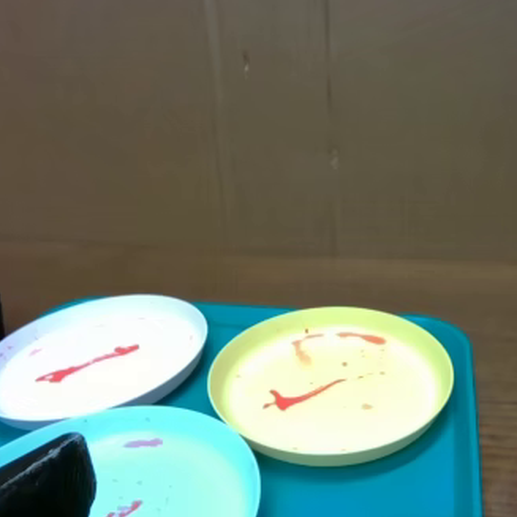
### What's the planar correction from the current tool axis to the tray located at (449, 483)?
Move 6.9cm to the right and 17.5cm down.

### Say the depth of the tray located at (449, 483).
I'd estimate 31.4cm.

